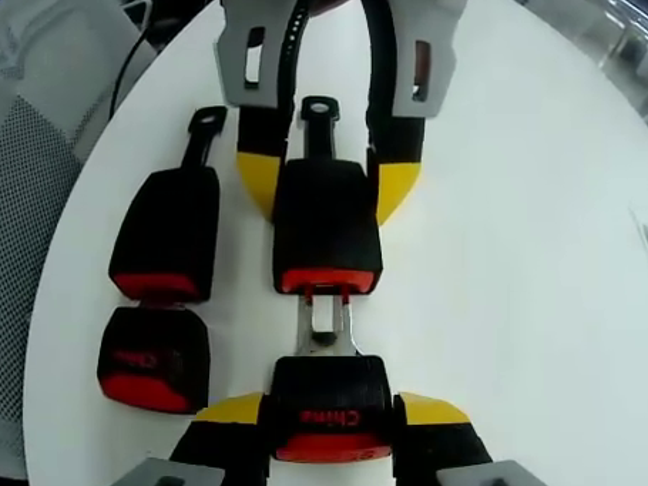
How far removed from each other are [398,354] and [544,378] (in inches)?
4.16

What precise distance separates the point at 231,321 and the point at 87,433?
11.2 centimetres

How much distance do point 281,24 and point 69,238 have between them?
0.194 meters

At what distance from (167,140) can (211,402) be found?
195mm

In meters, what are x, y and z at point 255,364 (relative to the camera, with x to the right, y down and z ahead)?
(-0.033, 0.058, 0.135)

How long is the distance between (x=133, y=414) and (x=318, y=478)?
9.9 cm

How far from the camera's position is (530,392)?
5.30 inches

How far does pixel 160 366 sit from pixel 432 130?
0.257m

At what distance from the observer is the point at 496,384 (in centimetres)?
13.7

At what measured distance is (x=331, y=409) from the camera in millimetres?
105

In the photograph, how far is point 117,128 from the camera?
8.57 inches

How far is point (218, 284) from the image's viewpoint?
154 mm

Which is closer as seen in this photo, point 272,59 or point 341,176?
point 272,59

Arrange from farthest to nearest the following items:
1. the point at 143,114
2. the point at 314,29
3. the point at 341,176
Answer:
the point at 314,29
the point at 143,114
the point at 341,176

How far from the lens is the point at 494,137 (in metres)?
0.251

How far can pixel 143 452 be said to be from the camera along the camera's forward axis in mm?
104

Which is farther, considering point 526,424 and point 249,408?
point 526,424

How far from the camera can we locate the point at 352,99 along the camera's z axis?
0.249m

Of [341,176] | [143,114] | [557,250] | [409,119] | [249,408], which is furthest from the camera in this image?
[143,114]

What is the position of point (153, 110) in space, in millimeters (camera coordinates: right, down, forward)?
(-157, -128, 231)

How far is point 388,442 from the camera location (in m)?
0.100

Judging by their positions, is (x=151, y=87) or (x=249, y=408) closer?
(x=249, y=408)

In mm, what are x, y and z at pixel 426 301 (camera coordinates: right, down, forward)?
(57, 32, 159)
